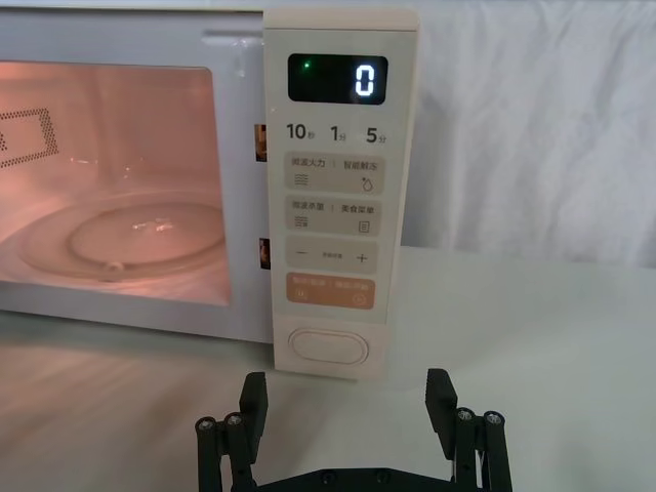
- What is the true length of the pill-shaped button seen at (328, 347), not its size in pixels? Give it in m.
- It measures roughly 0.058m.
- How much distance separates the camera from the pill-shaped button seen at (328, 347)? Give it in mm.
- Maybe 288mm.
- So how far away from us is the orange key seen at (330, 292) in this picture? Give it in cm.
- The camera is 26.8cm from the orange key seen at (330, 292).
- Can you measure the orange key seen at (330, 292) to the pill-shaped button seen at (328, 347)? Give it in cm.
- Straight line: 4.6cm.
